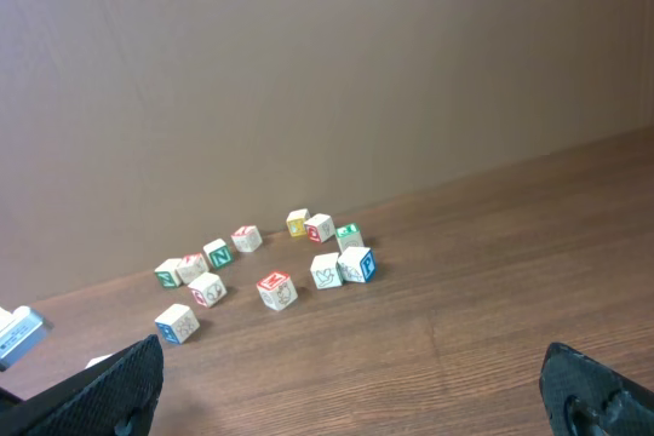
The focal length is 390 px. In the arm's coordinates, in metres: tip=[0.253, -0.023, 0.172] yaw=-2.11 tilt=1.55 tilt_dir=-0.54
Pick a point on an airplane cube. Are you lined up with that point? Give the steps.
Airplane cube: pixel (177, 322)
Spot straight below the gripper: below the picture
Gap right in the picture ≈ -0.245 m
Gap up in the picture ≈ 0.269 m
Picture right, in the arm's axes = (cos(yaw), sin(yaw)) = (cos(-2.11), sin(-2.11)) = (-0.513, -0.858)
Picture up, in the arm's axes = (-sin(yaw), cos(yaw)) = (0.858, -0.513)
Move = gap right × picture right + gap up × picture up = -0.245 × (-0.513, -0.858) + 0.269 × (0.858, -0.513) = (0.356, 0.072) m
Target = tip + move = (0.253, -0.023) + (0.356, 0.072) = (0.609, 0.049) m
Distance to move = √(0.356² + 0.072²) = 0.363 m
Lined up (within 0.02 m)? 0.363 ≥ 0.02, so no
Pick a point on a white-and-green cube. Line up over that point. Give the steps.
White-and-green cube: pixel (349, 234)
Spot straight below the gripper: below the picture
Gap right in the picture ≈ -0.047 m
Gap up in the picture ≈ 0.371 m
Picture right, in the arm's axes = (cos(yaw), sin(yaw)) = (cos(-2.11), sin(-2.11)) = (-0.513, -0.858)
Picture up, in the arm's axes = (-sin(yaw), cos(yaw)) = (0.858, -0.513)
Move = gap right × picture right + gap up × picture up = -0.047 × (-0.513, -0.858) + 0.371 × (0.858, -0.513) = (0.342, -0.150) m
Target = tip + move = (0.253, -0.023) + (0.342, -0.150) = (0.595, -0.173) m
Distance to move = √(0.342² + (-0.150)²) = 0.373 m
Lined up before the move (within 0.02 m)? 0.373 ≥ 0.02, so no
